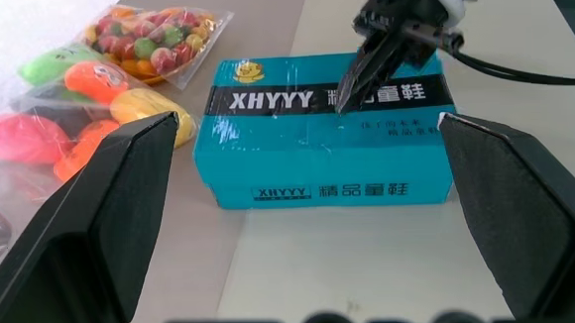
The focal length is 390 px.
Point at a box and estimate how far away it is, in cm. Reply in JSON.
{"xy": [276, 148], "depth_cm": 29.8}
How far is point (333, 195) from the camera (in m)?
0.332
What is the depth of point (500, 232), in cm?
7.7
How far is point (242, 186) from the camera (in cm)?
33.6
